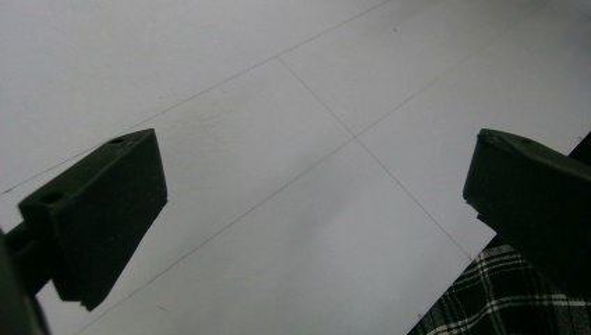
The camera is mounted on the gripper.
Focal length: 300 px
(1) Depth to the spot at (272,172), please. Give it in mm. A rough figure will do.
Solution: 198 mm
(2) Say the depth of the spot at (305,240). Give it in mm. A rough figure will do.
Solution: 182 mm
(3) Has the spot at (261,155) got more than 400 mm of space between it and the camera? (yes/no)
Solution: No
(4) Which has the larger distance to the camera, the spot at (562,46) or the spot at (119,94)?
Solution: The spot at (562,46)
(5) Say the depth of the spot at (393,151). Give it in mm. A rough figure will do.
Solution: 216 mm
(6) Where along the depth axis is the spot at (241,264), counting from the camera in mm? A rough figure will do.
Solution: 171 mm
